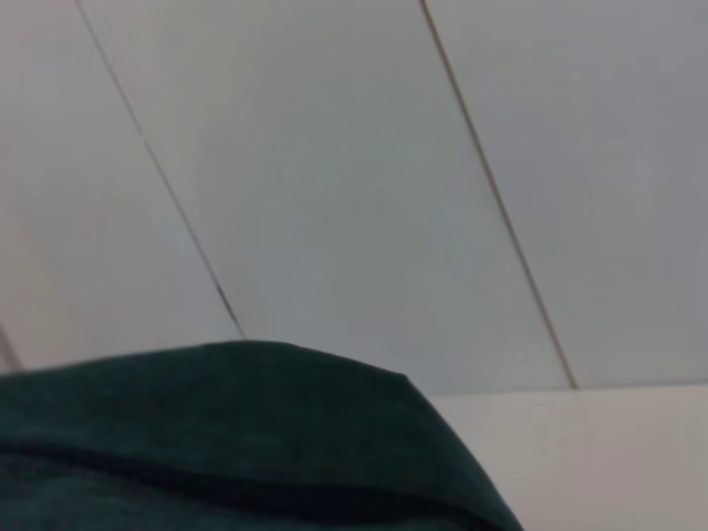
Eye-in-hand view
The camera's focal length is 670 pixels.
Seen from the camera, which is farther off, the spot at pixel (656,492) or the spot at pixel (302,76)?
=> spot at pixel (302,76)
Between the spot at pixel (176,128) and the spot at pixel (117,251), which is nearer the lens?
=> spot at pixel (176,128)
Less than 30 inches between the lens and the spot at pixel (672,200)? Answer yes or no.
=> yes
Please report the distance between the lens and the spot at pixel (382,330). (in inches) Digits only.
=> 23.3
Along the viewing direction, how far away is the spot at pixel (445,352), in inches? Digits only.
=> 21.9
